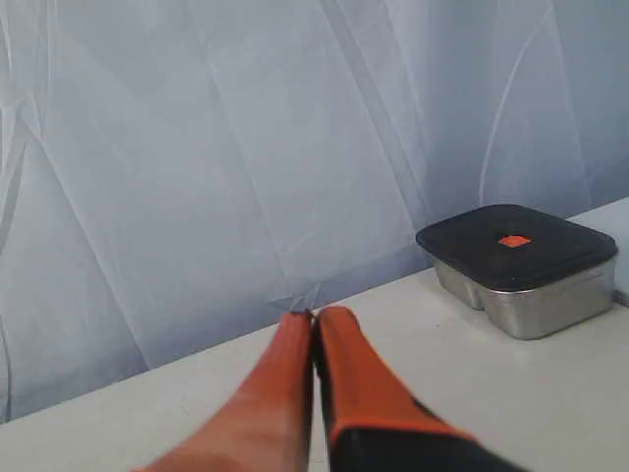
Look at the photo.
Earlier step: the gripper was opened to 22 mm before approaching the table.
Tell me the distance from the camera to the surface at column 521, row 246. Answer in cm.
It's 52.9 centimeters away.
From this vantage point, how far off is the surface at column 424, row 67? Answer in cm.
68.7 centimeters or so.
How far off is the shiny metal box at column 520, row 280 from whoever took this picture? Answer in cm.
Roughly 46.5 centimeters from the viewpoint.
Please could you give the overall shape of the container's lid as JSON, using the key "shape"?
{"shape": "rounded rectangle"}
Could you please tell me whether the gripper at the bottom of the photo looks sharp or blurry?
Somewhat blurry
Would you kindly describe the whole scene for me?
A pale tabletop runs across the view, with a metal container with a black lid standing on its right side. Behind it hangs a whitish sheet-like backdrop, and reddish-orange gripper fingers reach in from the bottom edge.
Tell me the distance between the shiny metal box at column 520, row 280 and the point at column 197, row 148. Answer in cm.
Best guess: 44.7 centimeters.
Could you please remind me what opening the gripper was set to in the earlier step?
22 mm
